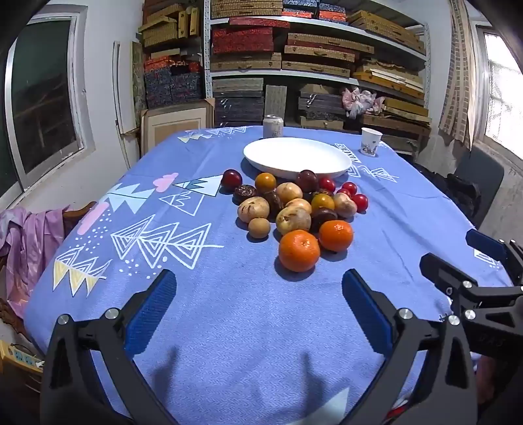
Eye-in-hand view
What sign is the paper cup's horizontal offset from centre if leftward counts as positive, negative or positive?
negative

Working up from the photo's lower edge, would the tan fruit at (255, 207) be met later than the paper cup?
no

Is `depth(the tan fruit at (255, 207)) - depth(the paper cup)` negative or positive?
negative

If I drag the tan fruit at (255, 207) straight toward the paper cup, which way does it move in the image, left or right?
right

